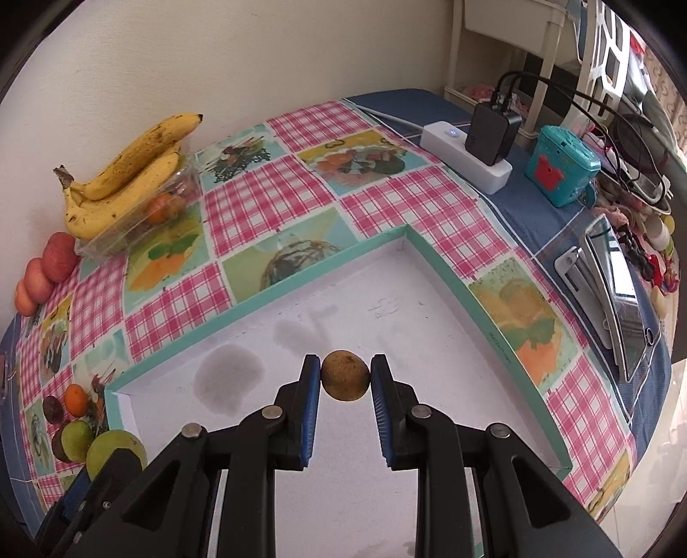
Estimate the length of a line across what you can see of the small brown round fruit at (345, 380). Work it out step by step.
Real span ≈ 2.4 cm
Edges: (345, 350), (345, 401)
Apparent span = 401 - 350 = 51 px
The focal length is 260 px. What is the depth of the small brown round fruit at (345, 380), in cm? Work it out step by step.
Distance = focal length × real span / apparent span = 260 × 2.4 / 51 = 12.2 cm
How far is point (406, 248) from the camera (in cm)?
19.8
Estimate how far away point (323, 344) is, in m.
0.176
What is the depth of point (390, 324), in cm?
18.0
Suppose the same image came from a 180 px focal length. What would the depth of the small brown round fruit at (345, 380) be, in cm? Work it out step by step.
Distance = focal length × real span / apparent span = 180 × 2.4 / 51 = 8.5 cm
